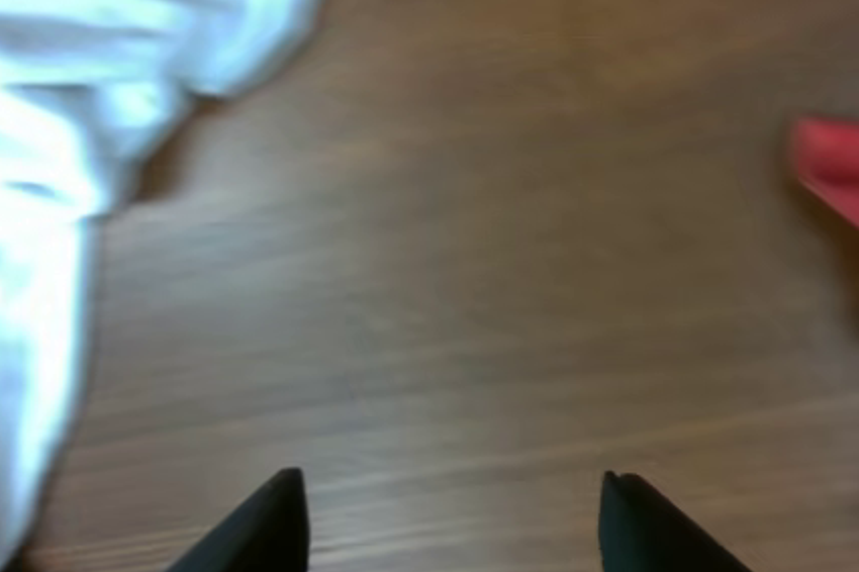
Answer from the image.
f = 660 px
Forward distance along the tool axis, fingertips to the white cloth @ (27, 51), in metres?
0.182 m

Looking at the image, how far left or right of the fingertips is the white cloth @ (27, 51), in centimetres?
left: 16.7 cm

